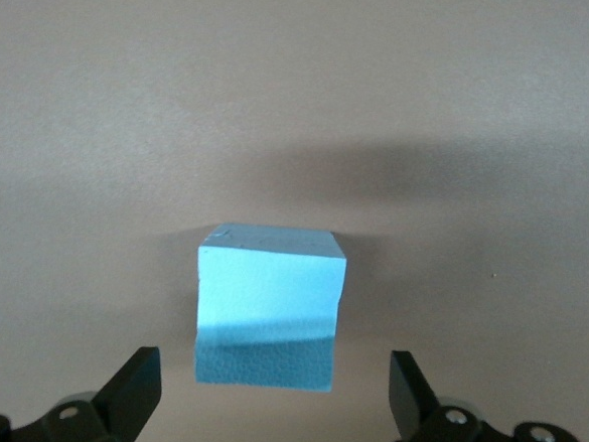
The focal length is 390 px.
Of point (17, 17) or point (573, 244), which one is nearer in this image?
point (17, 17)

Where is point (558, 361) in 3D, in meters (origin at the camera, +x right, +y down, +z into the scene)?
(0.161, 0.086, 0.232)

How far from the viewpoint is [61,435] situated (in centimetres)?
9.4

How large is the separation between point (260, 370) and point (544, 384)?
0.19 metres

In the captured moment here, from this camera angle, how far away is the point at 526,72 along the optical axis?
205 mm

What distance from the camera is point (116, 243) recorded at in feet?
0.70

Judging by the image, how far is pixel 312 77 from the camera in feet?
0.66

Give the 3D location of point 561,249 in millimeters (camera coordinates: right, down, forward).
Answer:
(154, 16, 221)

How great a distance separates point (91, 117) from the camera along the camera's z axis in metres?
0.20

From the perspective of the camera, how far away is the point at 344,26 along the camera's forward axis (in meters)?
0.20

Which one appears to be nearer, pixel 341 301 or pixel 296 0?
pixel 296 0

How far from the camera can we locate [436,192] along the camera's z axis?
0.701ft

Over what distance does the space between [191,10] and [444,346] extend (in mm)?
231

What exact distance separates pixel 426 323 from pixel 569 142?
128mm

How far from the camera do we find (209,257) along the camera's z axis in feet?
0.51

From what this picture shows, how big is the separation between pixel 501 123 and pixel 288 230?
12.9 cm

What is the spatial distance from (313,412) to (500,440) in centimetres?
15.0

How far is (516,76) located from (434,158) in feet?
0.20

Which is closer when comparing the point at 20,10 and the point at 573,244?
the point at 20,10

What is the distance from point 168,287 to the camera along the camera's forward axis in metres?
0.22

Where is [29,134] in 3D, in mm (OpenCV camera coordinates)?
(-137, -45, 203)
